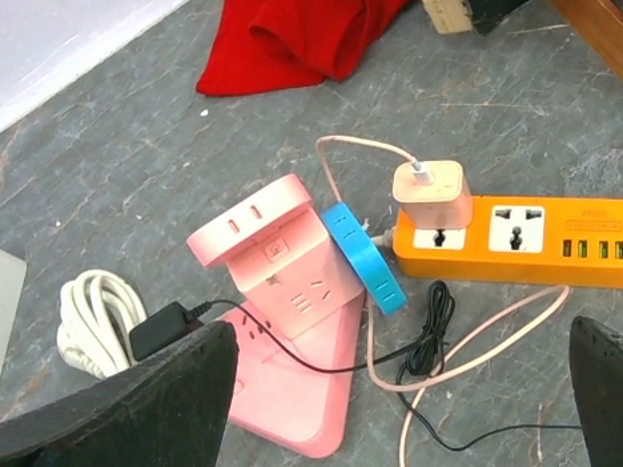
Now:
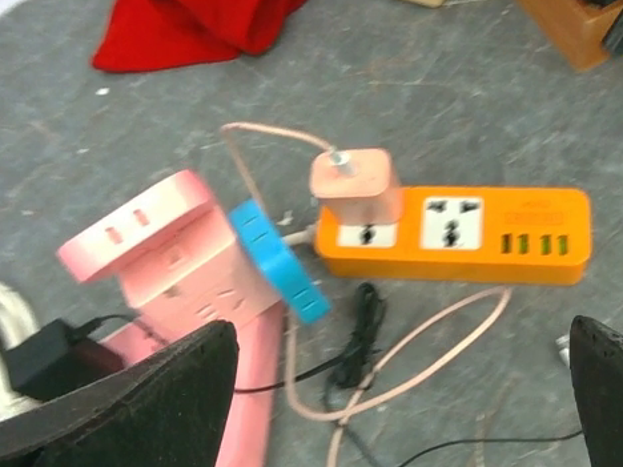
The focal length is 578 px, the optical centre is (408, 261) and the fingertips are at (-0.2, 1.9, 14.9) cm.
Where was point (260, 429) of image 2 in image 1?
[341, 406]
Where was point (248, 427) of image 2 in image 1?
[331, 404]
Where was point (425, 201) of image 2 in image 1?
[492, 209]
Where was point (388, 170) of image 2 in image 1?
[461, 179]
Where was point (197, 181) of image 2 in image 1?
[300, 184]
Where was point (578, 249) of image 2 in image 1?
out of view
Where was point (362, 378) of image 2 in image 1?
[433, 367]
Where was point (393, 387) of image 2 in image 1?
[458, 376]
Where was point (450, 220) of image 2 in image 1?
[515, 226]
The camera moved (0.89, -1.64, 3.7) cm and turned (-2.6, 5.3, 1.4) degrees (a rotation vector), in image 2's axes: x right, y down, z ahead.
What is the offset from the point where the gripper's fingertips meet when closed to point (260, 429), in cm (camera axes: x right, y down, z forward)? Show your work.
Same point in image 1: (341, 406)
Lens distortion: small
Corrected for the turn = (341, 406) rotated by (2.6, -5.3, -1.4) degrees = (290, 383)
Disparity in y = 383 - 429 = -46 px
Pixels from centre = 383 - 261 = 122 px
Depth = (focal length · move down - pixels from centre · move ahead) / disparity = (578 · (-1.64) - 122 · 3.7) / (-46) = (-947.92 - 451.4) / (-46) = -1399.32 / (-46) = 30.4 cm
Right of the camera = (x - centre x) · depth / focal length = (260 - 408) · 30.4 / 578 = -7.8 cm
Down from the camera = (y - centre y) · depth / focal length = (429 - 261) · 30.4 / 578 = 8.8 cm
Offset = (right, down, depth) - fingertips = (-7.8, 8.8, 30.4) - (-0.2, 1.9, 14.9) = (-7.6, 6.9, 15.5) cm
Between the fingers? no
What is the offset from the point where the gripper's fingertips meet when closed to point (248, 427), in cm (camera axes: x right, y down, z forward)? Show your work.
Same point in image 1: (331, 404)
Lens distortion: small
Corrected for the turn = (331, 404) rotated by (2.6, -5.3, -1.4) degrees = (280, 381)
Disparity in y = 381 - 427 = -46 px
Pixels from centre = 381 - 261 = 120 px
Depth = (focal length · move down - pixels from centre · move ahead) / disparity = (578 · (-1.64) - 120 · 3.7) / (-46) = (-947.92 - 444) / (-46) = -1391.92 / (-46) = 30.3 cm
Right of the camera = (x - centre x) · depth / focal length = (248 - 408) · 30.3 / 578 = -8.4 cm
Down from the camera = (y - centre y) · depth / focal length = (427 - 261) · 30.3 / 578 = 8.7 cm
Offset = (right, down, depth) - fingertips = (-8.4, 8.7, 30.3) - (-0.2, 1.9, 14.9) = (-8.2, 6.8, 15.4) cm
Between the fingers? no
